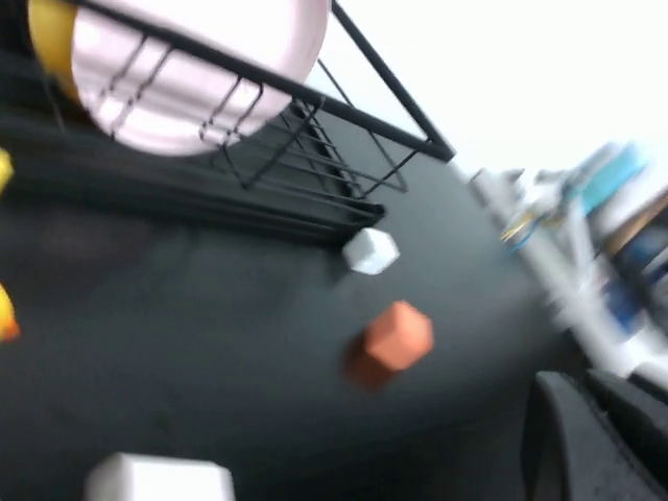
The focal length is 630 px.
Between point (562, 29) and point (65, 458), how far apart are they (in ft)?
3.664

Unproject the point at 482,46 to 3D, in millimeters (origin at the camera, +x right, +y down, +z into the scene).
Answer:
(254, -354, 1055)

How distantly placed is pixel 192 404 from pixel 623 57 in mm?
1281

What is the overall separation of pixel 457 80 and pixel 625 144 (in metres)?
0.798

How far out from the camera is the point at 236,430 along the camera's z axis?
0.369 metres

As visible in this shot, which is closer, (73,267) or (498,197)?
(73,267)

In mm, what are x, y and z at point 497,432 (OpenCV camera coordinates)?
(157, 163, 594)

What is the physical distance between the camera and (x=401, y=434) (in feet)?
1.585

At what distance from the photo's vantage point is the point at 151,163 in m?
0.476

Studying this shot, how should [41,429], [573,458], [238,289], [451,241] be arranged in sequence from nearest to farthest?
[573,458] < [41,429] < [238,289] < [451,241]

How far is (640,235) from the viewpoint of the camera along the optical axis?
198.7 centimetres

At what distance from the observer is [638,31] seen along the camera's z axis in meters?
1.269

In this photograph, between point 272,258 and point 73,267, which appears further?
point 272,258

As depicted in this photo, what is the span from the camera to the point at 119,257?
15.63 inches

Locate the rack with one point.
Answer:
[313,157]

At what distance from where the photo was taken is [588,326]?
3.958ft

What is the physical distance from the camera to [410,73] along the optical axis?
1015mm

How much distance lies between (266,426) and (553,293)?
1.007 m
